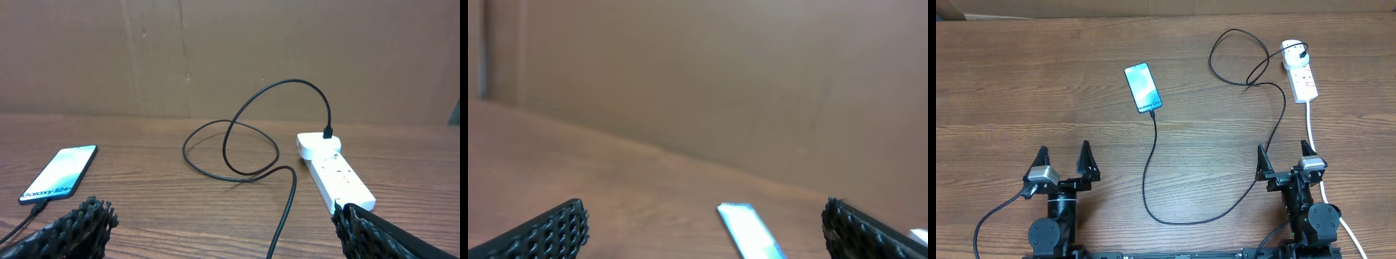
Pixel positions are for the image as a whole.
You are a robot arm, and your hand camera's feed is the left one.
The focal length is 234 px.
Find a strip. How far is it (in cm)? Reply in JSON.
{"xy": [336, 175], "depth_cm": 36.4}
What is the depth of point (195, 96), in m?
0.62
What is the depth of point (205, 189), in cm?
38.0
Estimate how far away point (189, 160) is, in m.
0.46
